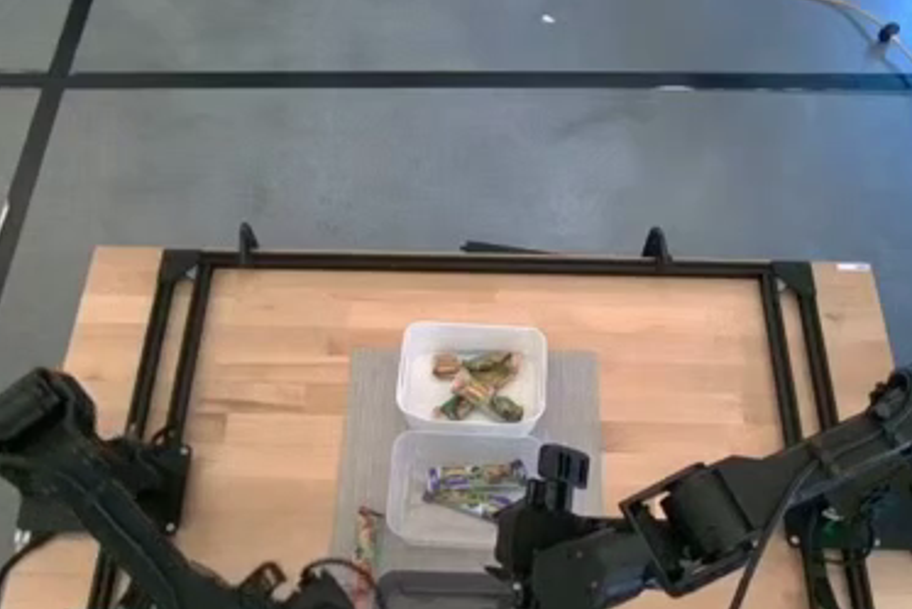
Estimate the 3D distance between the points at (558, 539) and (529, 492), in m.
0.073
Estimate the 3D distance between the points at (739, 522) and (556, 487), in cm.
18.9
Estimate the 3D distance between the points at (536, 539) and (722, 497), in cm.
15.6
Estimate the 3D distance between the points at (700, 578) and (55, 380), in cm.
56.7
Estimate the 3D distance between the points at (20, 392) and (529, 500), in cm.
45.5
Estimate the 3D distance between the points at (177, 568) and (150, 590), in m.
0.027
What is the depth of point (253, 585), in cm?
83.5
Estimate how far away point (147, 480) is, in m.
0.932
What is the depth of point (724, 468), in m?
0.586
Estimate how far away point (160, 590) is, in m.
0.645
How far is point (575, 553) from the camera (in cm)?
56.7
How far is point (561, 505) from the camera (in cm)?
71.5
